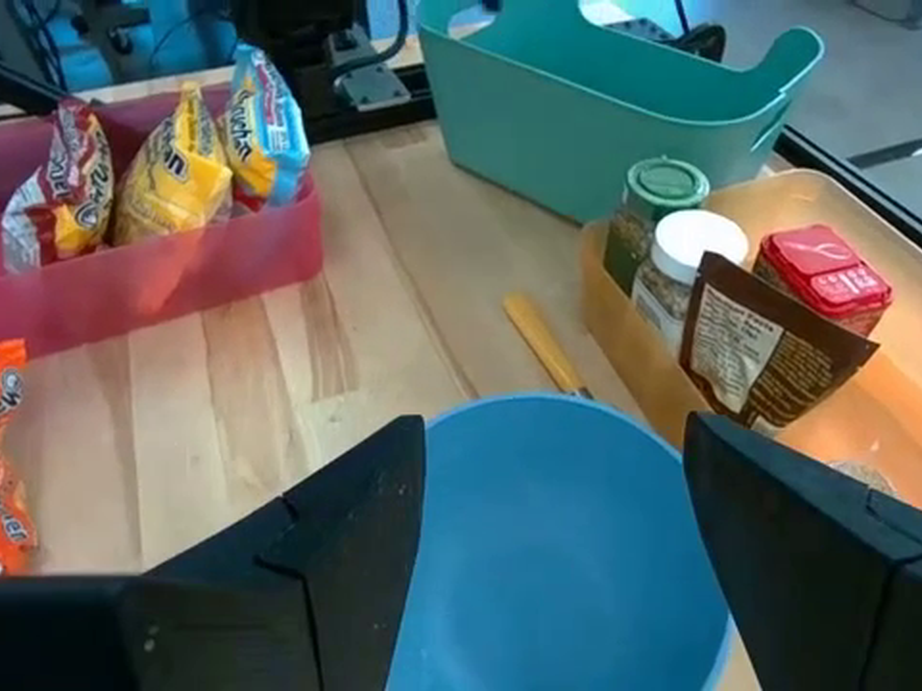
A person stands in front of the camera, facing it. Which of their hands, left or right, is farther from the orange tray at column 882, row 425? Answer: Right.
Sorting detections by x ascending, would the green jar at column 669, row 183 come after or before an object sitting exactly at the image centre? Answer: After.
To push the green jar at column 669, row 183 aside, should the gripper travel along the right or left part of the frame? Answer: Right.
